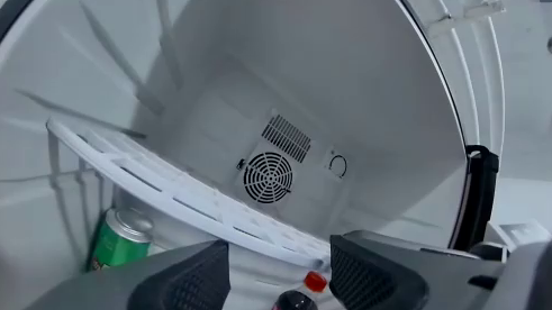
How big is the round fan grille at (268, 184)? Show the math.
Physical size ≈ 7.9 cm
Edges: (268, 152), (268, 203)
Size in the image = 203 − 152 = 51 px
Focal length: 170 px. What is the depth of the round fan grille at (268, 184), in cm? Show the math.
Distance = focal length × physical size ÷ size in the image = 170 × 7.9 ÷ 51 = 26.3 cm
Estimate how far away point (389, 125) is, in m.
0.20
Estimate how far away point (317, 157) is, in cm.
30.2
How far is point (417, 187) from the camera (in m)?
0.22
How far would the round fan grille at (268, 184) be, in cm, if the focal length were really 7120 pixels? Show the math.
Distance = focal length × physical size ÷ size in the image = 7120 × 7.9 ÷ 51 = 1102.9 cm
